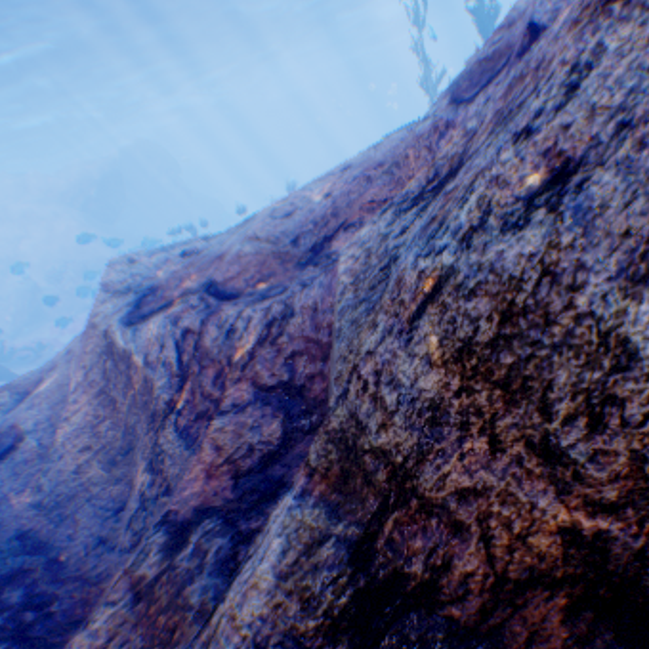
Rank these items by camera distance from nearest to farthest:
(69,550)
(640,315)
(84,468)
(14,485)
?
1. (640,315)
2. (69,550)
3. (84,468)
4. (14,485)

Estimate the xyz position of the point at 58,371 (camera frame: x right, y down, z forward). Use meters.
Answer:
(-2.52, 0.52, 6.29)

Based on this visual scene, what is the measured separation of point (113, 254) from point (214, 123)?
2021 inches

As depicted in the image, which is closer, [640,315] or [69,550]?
[640,315]

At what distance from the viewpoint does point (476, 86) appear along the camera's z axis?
4536 mm

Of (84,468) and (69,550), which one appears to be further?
(84,468)

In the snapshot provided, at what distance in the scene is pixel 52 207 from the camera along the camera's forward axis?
38.2 metres

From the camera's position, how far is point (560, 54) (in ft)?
6.86

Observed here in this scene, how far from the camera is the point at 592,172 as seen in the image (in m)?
1.68

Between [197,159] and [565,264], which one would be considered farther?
[197,159]

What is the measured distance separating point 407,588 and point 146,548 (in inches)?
68.2

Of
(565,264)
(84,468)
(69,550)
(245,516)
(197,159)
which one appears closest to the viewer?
(565,264)

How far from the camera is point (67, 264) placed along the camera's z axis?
33.3 m

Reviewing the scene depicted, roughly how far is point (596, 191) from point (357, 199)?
3.19 m

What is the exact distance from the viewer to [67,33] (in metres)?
30.8

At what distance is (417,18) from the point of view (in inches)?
699

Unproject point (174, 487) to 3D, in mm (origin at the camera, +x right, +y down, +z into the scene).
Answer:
(-946, 1068, 3945)

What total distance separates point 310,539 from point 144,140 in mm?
48045

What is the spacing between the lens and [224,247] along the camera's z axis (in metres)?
5.42

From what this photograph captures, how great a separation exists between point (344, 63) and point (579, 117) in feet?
243

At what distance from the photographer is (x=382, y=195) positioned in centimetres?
455

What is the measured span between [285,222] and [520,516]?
12.7 feet

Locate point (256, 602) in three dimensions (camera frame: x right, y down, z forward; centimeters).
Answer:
(-22, 91, 191)
